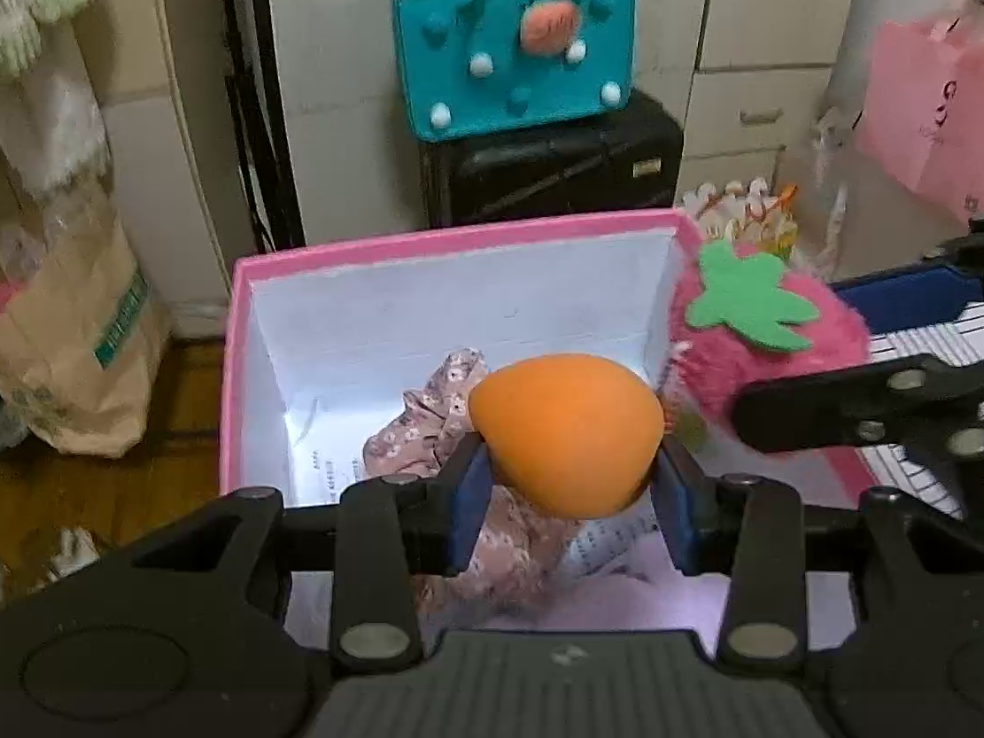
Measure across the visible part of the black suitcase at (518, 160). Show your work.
Actual span ≈ 36.8 cm
Endpoints: (421, 169), (682, 145)
Span in the image = √((682 - 421)² + (169 - 145)²) = 262 px
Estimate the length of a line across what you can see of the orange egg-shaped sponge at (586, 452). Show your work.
Actual span ≈ 4.1 cm
Endpoints: (537, 358), (617, 511)
Span in the image = √((617 - 537)² + (511 - 358)²) = 173 px
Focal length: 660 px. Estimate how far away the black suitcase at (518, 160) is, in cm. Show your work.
Depth = focal length · actual span / span in the image = 660 · 36.8 / 262 = 92.7 cm
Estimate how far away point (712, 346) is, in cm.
16.4
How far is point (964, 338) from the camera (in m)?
0.421
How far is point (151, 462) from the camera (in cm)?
97.7
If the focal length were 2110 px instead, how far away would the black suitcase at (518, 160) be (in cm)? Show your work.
Depth = focal length · actual span / span in the image = 2110 · 36.8 / 262 = 296.4 cm
